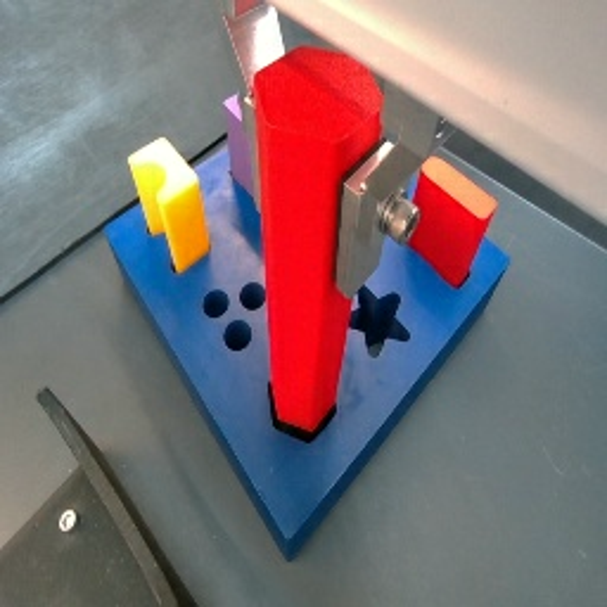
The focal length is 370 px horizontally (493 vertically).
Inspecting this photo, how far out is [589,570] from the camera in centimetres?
23.2

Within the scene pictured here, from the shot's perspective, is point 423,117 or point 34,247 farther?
point 34,247

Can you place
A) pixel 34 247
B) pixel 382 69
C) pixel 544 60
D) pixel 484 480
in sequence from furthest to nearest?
pixel 34 247
pixel 484 480
pixel 382 69
pixel 544 60

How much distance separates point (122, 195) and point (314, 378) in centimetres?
28.3

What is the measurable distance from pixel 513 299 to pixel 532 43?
31.2 cm

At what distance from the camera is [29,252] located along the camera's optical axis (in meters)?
0.325

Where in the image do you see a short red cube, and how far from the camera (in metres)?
[451, 226], 0.249 metres

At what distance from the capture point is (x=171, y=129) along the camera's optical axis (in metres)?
0.394

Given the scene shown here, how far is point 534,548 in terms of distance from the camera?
23.7 centimetres

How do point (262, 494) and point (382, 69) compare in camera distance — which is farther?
point (262, 494)

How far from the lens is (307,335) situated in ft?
0.529

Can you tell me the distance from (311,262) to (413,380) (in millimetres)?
130

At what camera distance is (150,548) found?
0.186 metres

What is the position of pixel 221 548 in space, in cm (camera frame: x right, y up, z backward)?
(-4.8, -11.7, -23.4)

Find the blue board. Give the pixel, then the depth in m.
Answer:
(262, 463), 0.209 m

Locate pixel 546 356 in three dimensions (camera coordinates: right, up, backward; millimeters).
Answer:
(206, -33, -302)

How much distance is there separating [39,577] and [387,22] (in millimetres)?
279

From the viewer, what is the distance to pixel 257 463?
0.209m

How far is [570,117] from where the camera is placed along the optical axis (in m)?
0.059
